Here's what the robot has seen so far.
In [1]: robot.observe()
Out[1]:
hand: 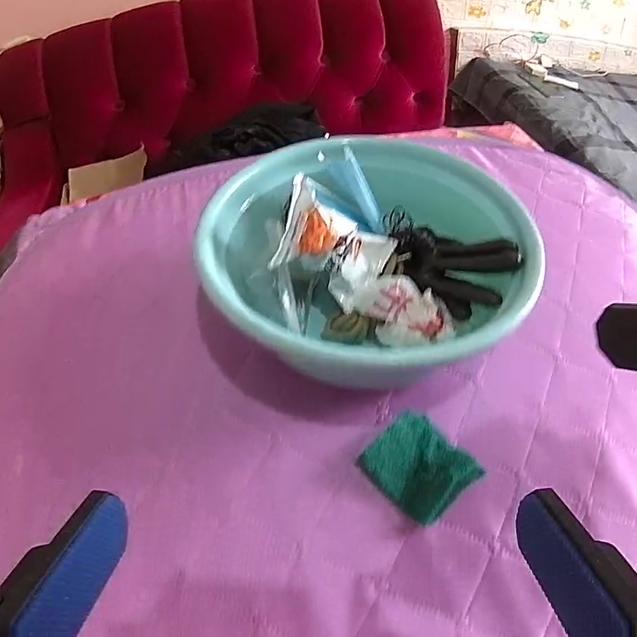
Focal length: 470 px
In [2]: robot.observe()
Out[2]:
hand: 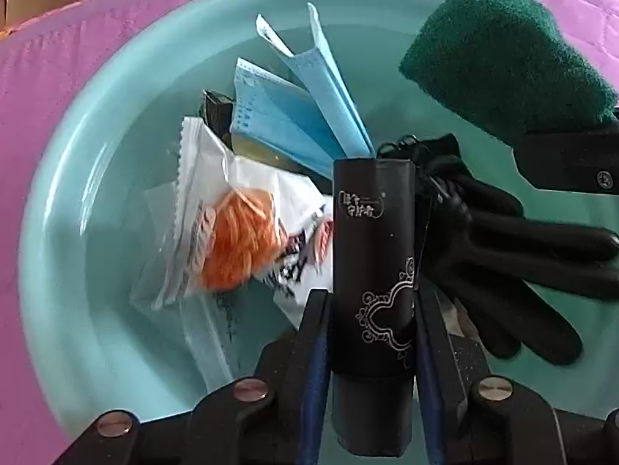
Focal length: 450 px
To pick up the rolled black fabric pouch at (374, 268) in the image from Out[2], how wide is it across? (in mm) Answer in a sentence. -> Measured across, the rolled black fabric pouch at (374, 268) in the image from Out[2] comes to 20 mm.
